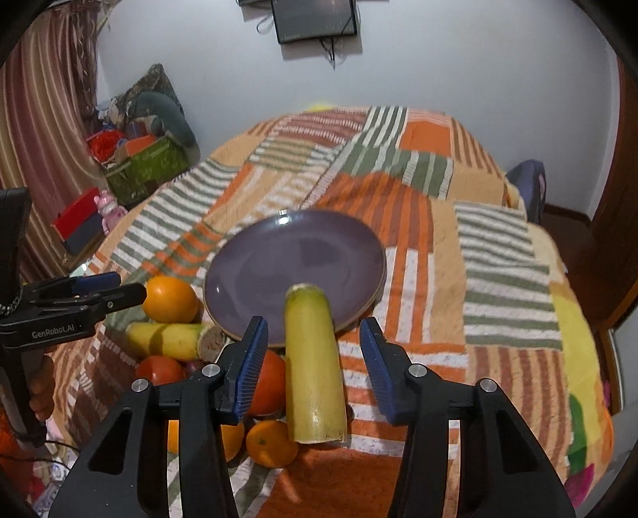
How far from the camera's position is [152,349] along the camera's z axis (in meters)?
0.18

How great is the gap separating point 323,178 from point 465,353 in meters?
0.33

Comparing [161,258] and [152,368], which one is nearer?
[152,368]

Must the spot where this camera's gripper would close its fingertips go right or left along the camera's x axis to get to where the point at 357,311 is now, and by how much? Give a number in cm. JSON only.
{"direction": "right", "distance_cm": 3.6}

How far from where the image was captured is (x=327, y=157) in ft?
1.39

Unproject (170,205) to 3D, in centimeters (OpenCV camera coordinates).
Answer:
(-26.2, -10.9, 39.4)

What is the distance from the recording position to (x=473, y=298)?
20.2 cm

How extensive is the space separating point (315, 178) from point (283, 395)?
1.073ft

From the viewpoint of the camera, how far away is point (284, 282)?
0.26m

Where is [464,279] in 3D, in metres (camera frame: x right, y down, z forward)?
(0.150, 0.015, 0.209)

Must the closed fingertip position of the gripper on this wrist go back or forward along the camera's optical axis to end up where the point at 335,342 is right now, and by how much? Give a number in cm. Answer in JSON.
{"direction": "forward", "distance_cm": 2.9}

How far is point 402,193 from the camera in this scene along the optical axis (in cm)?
37.0

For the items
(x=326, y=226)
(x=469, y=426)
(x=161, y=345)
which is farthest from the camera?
(x=326, y=226)

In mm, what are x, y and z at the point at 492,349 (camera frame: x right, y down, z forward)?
(157, 74, 163)

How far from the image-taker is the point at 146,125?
111.6cm

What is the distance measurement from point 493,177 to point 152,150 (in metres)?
1.66

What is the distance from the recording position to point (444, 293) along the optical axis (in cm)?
20.8

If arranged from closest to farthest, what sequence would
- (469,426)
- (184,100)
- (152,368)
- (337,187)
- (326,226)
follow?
(469,426)
(152,368)
(326,226)
(337,187)
(184,100)

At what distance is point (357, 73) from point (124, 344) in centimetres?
138.0

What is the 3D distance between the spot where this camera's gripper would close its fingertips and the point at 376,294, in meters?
0.10

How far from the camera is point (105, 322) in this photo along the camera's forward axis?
0.764 ft

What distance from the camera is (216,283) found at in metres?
0.26

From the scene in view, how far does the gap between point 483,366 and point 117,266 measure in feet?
1.66

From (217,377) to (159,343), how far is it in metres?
0.16

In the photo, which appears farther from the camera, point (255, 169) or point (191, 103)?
point (191, 103)

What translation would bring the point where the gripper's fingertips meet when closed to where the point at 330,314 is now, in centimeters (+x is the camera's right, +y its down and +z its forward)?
(1.2, 0.0, 4.5)

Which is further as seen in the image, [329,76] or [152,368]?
[329,76]
